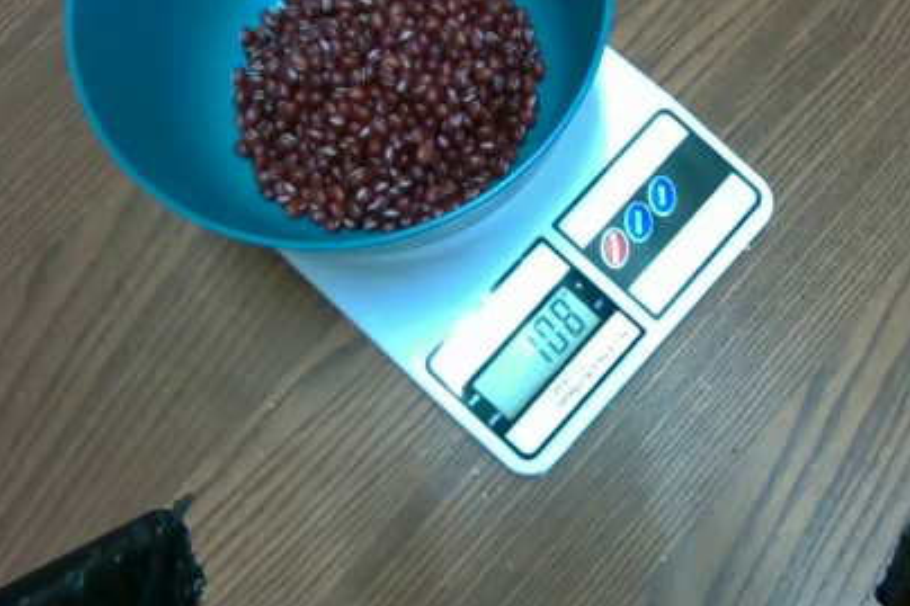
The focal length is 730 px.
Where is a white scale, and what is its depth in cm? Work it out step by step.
Location: (609, 271)
Endpoints: (406, 373), (668, 97)
Size in pixels = √((668 − 406)² + (373 − 97)²) = 381 px
Physical size ≈ 15.1 cm
Depth = focal length × physical size / size in pixels = 730 × 15.1 / 381 = 28.9 cm
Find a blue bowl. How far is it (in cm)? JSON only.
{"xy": [338, 57], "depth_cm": 26.5}
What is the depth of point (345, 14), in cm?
26.8
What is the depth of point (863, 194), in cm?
30.9
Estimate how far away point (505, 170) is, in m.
0.263
